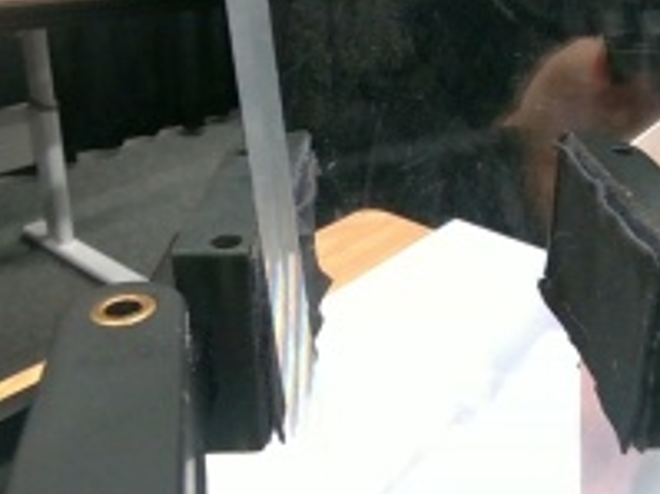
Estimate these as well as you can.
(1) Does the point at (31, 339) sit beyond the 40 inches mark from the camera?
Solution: yes
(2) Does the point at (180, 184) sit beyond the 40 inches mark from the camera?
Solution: yes
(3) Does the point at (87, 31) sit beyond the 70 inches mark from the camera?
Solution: yes
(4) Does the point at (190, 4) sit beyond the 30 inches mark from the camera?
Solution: yes
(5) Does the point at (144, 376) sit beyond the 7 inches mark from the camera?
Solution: no
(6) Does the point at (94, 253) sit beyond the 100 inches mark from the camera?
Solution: no
